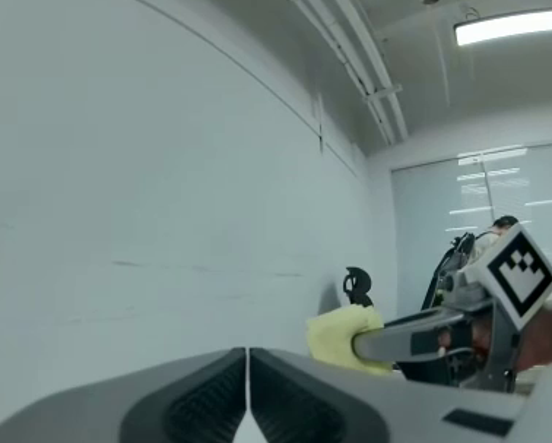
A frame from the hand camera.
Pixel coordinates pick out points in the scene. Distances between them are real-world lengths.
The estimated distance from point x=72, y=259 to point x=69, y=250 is 2.5 cm.
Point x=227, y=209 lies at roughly 90.0 cm from the camera.
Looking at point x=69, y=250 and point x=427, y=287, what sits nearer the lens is point x=69, y=250.
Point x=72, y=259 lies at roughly 43.7 cm from the camera.
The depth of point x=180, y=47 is 79.6 cm.
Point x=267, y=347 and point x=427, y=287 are 205.1 cm apart.
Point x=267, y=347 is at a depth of 97.5 cm.
